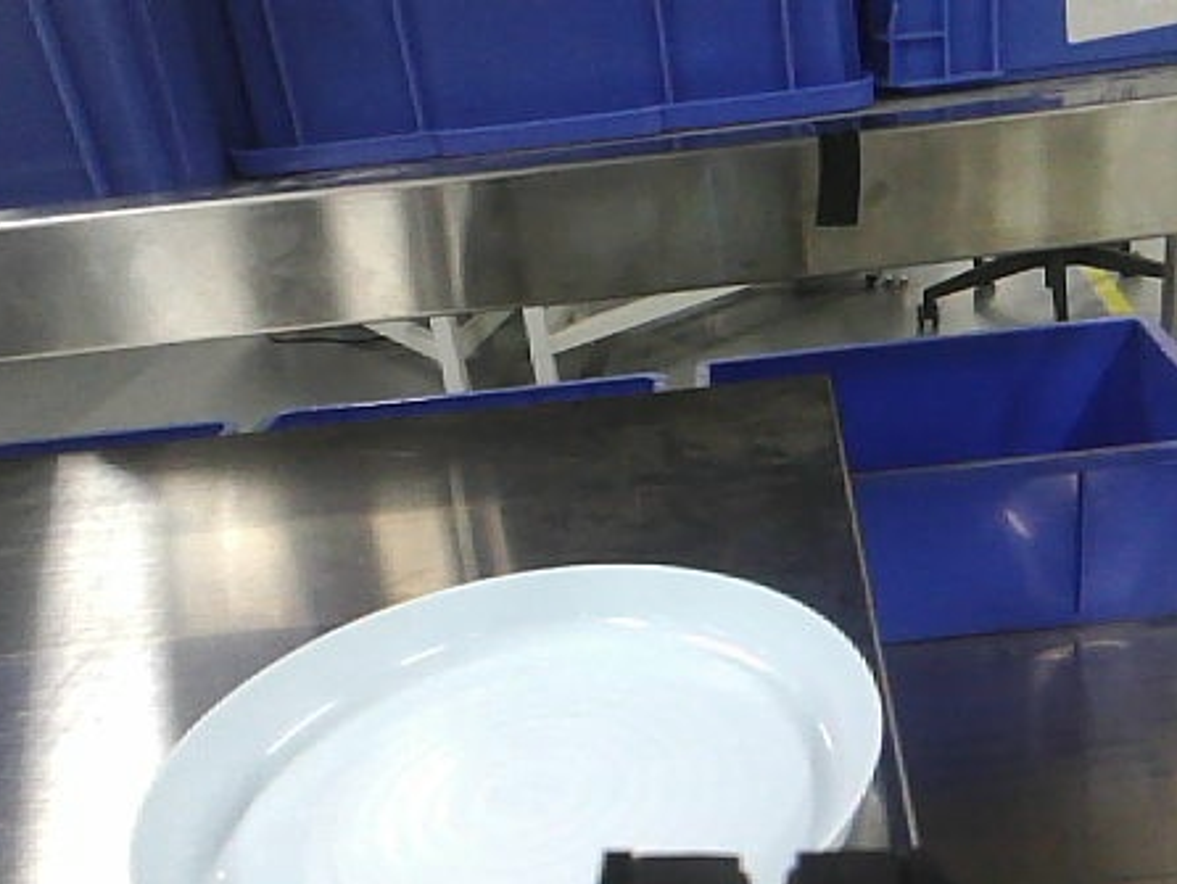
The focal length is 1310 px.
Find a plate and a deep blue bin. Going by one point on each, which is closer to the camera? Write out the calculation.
Plate: pixel (370, 843), depth: about 32.9 cm
Deep blue bin: pixel (352, 80), depth: about 66.0 cm
Depths: 32.9 < 66.0
Closer: plate
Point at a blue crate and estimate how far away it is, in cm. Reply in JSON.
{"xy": [1043, 473], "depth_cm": 112.4}
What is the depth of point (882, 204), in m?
0.570
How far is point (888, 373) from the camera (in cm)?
131.1
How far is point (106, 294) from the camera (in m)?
0.580
